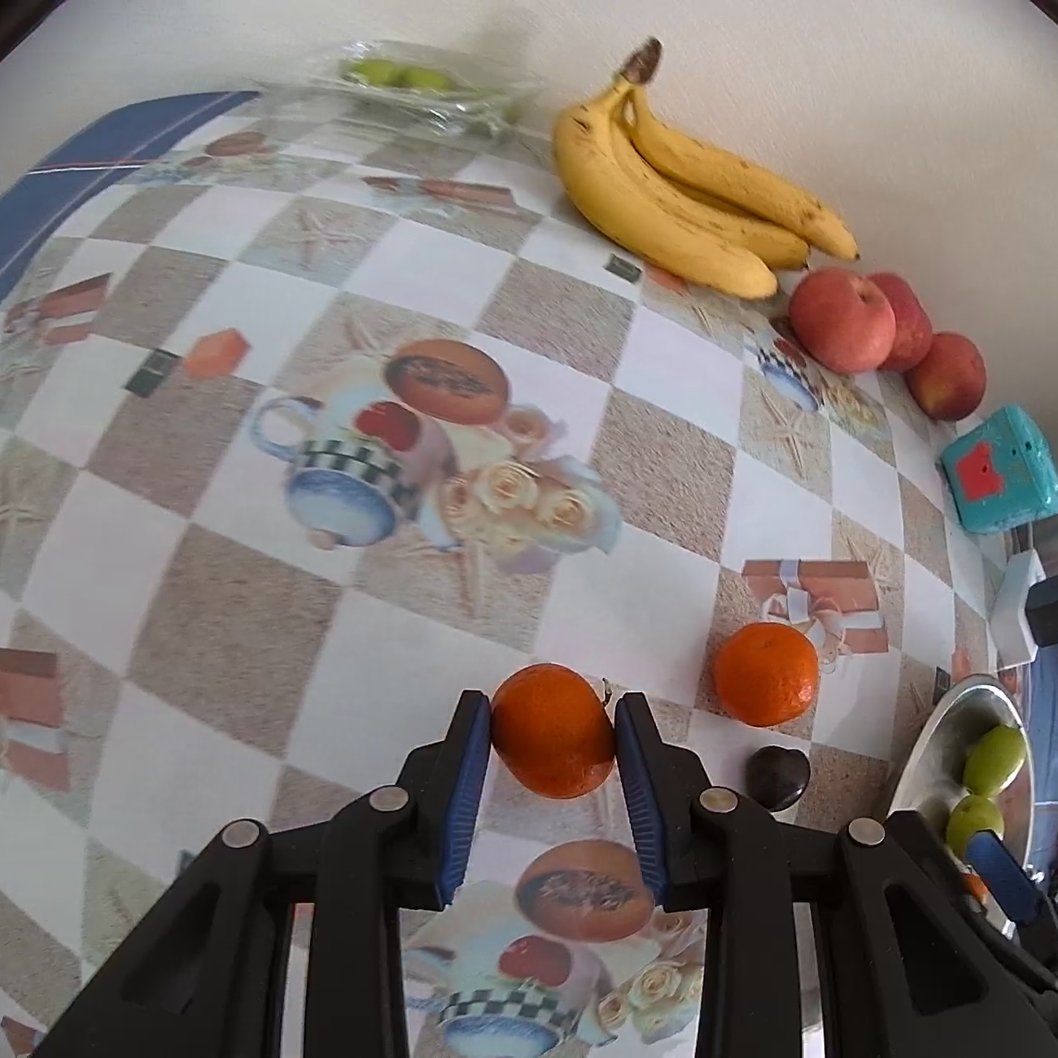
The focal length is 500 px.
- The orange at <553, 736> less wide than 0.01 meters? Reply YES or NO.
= NO
